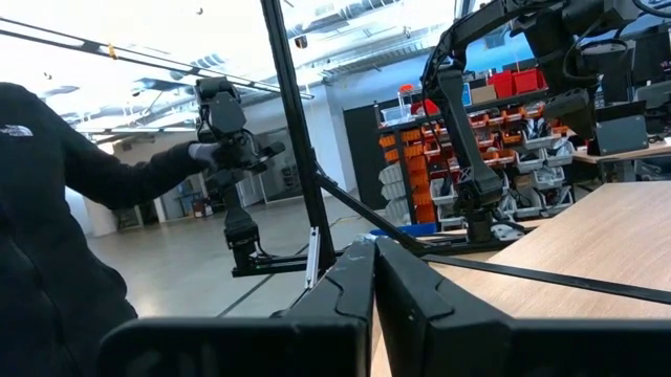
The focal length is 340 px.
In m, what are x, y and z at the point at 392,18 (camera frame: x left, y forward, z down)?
(-0.786, 4.740, -2.442)

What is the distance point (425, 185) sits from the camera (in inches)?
110.19

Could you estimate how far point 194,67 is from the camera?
4695 mm

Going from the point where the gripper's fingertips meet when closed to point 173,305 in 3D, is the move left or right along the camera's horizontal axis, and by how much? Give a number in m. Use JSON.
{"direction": "left", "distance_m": 1.593}

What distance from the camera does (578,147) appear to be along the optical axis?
2618 millimetres

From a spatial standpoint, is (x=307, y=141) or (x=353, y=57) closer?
(x=307, y=141)

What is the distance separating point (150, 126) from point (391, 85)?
12.582 feet

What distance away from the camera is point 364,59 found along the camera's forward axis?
5.261 metres

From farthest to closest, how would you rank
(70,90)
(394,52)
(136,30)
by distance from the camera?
1. (394,52)
2. (70,90)
3. (136,30)

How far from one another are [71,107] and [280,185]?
120.86 inches

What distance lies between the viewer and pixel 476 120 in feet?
7.717

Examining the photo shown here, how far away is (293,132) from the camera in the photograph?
0.807 m

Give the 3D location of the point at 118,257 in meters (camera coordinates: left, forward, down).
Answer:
(3.395, 5.251, 1.015)

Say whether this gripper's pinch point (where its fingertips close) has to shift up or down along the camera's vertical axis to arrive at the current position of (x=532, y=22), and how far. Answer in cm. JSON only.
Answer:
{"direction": "up", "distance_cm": 27.7}

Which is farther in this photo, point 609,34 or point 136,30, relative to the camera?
point 136,30

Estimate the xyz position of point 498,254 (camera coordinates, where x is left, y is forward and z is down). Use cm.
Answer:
(-15.5, 32.4, 6.0)

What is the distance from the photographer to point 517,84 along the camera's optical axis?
2243 millimetres

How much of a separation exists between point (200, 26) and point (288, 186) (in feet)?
8.434

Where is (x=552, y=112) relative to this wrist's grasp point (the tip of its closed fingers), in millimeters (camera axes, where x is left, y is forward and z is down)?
(-315, 399, -139)

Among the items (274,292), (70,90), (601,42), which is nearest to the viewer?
(601,42)

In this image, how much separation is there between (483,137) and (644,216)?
217.4 centimetres

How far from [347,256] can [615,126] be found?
2725mm

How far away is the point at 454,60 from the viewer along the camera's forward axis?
0.727 meters

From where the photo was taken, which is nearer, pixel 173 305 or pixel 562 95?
pixel 562 95

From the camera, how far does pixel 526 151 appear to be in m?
2.266

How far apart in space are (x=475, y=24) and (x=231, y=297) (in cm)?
313.0

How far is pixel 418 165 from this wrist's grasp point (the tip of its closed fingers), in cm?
277.9
